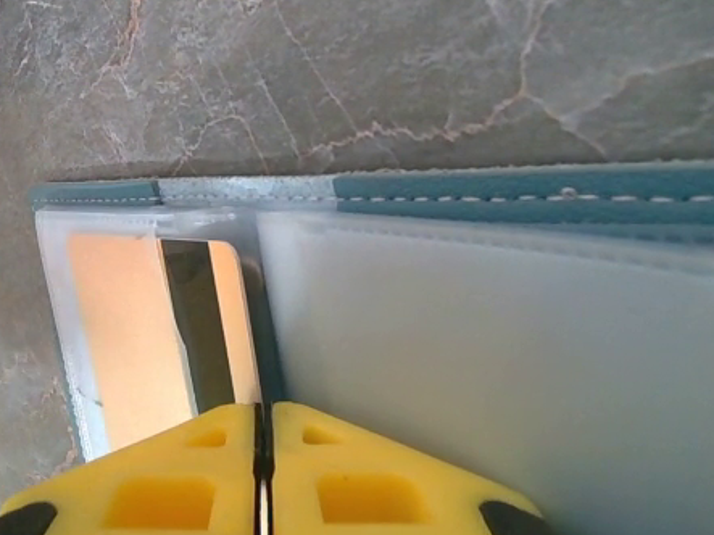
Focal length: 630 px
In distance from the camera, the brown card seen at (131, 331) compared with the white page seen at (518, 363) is farther.
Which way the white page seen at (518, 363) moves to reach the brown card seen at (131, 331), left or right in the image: left.
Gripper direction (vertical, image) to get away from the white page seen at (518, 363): down.
